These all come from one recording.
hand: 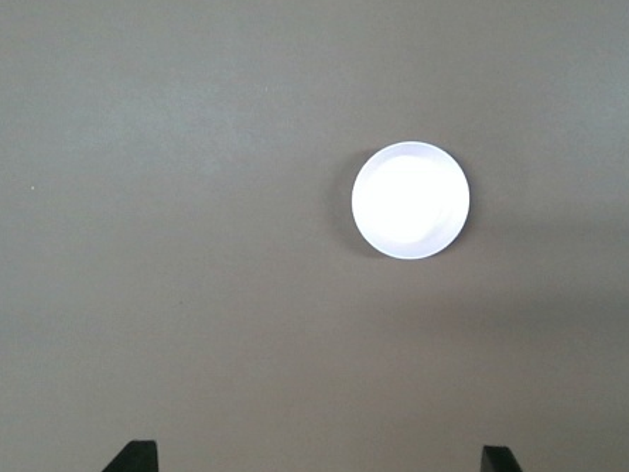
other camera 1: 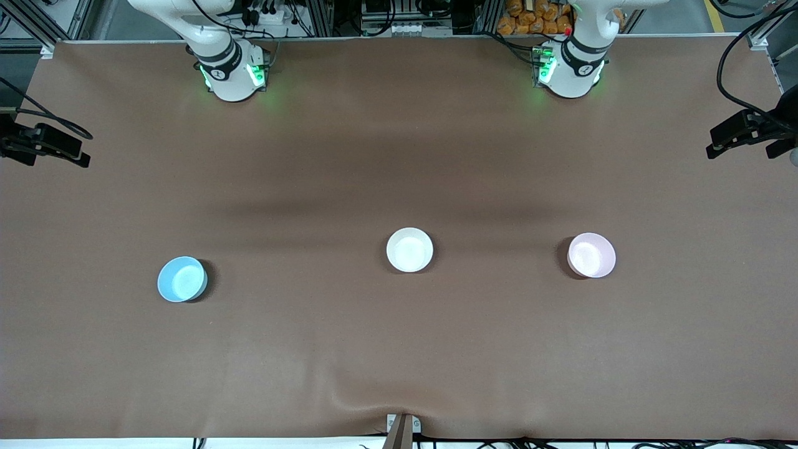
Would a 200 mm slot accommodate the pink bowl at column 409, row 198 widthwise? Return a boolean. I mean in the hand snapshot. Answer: true
